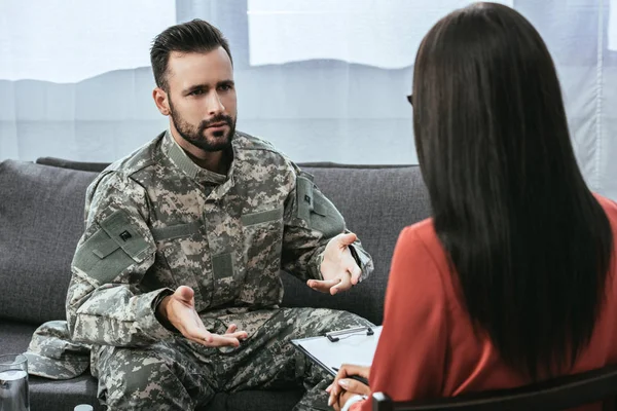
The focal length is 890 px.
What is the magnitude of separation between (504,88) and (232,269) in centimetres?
131

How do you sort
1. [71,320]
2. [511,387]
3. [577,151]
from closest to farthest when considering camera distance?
[511,387] < [71,320] < [577,151]

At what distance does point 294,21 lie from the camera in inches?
117

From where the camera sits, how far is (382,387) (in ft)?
3.83

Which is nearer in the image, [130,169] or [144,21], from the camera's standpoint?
[130,169]

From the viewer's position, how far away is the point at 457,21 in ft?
3.66

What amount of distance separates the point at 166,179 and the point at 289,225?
1.15 ft

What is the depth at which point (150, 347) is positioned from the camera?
81.2 inches

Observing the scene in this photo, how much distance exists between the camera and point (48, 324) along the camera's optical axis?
249 cm

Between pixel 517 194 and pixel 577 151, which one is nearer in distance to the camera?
pixel 517 194

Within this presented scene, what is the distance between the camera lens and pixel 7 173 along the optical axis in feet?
9.13

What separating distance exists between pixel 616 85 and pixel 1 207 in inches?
79.6

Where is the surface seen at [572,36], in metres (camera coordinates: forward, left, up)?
(2.95, -0.87, 0.56)

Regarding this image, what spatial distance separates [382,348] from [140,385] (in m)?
0.97

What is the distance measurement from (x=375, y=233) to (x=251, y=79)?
0.81 m

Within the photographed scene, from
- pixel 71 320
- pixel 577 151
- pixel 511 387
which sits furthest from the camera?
pixel 577 151

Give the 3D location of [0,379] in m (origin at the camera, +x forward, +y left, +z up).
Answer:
(1.75, 0.60, -0.34)

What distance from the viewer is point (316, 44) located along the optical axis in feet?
9.82

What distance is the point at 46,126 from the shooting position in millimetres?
3205

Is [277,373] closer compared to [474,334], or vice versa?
[474,334]

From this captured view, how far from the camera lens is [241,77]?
3.06 meters

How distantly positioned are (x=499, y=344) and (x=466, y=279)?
98 mm

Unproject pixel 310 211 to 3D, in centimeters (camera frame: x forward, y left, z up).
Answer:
(237, 0, -2)
